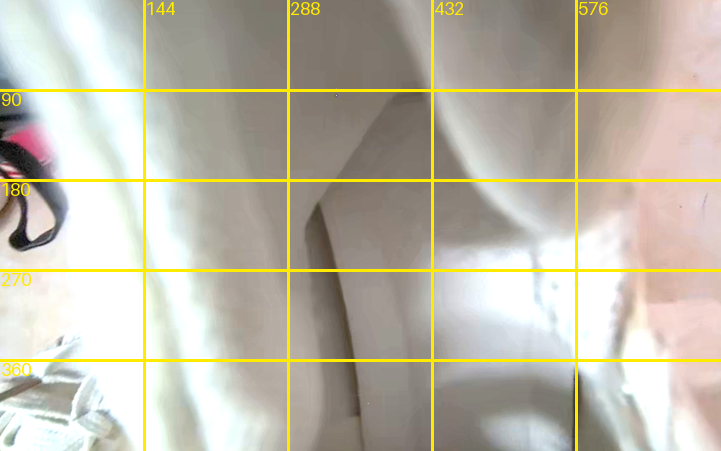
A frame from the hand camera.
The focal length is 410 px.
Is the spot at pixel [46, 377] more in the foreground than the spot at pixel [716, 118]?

No

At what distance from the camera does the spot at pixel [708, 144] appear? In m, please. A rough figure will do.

0.15 m

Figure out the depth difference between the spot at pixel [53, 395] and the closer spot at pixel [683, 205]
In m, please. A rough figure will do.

0.05 m

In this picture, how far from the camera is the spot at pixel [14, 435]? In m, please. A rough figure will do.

0.20 m

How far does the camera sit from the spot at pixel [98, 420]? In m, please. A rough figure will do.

0.19 m

